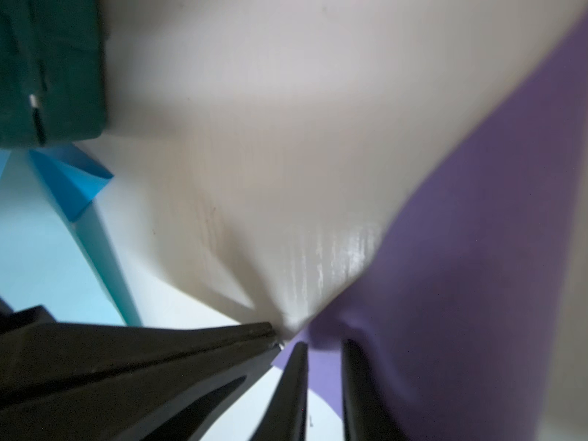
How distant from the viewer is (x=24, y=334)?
87mm

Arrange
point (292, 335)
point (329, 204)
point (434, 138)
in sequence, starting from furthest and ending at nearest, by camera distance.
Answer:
point (292, 335) > point (329, 204) > point (434, 138)

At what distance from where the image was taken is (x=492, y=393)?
0.07 m

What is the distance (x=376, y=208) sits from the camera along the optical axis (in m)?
0.07

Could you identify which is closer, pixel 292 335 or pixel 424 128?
pixel 424 128

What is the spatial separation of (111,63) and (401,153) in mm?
128

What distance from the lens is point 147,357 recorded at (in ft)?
0.28

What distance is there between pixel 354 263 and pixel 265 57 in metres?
0.06

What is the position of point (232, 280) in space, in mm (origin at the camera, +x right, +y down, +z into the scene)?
(-27, 25, 116)

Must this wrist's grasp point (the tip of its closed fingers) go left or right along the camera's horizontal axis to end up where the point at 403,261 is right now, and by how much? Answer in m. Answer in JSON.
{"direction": "right", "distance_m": 0.023}

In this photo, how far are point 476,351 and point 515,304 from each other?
0.060 ft

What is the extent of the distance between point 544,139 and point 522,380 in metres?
0.06

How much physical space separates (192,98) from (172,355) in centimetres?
8.4

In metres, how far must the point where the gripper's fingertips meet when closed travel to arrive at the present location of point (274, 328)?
0.02

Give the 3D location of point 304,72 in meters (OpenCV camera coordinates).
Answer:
(0.003, -0.037, 0.066)

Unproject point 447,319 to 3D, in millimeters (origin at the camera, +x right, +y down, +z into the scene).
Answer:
(45, 27, 69)

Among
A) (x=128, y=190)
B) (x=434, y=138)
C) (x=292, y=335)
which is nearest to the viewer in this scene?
(x=434, y=138)

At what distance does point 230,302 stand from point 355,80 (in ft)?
0.34

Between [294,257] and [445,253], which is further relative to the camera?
[294,257]

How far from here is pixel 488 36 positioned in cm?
4.6

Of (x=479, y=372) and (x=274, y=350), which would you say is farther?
(x=274, y=350)

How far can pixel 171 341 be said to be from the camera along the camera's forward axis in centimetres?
9.3

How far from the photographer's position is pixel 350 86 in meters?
0.06

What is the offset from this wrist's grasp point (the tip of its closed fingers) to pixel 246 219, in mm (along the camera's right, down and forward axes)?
(-28, -50, 3)

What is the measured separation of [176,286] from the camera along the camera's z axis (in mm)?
146

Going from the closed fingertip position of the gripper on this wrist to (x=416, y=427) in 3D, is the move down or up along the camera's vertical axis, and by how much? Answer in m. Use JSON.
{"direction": "down", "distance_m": 0.020}

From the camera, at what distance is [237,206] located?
0.322 feet
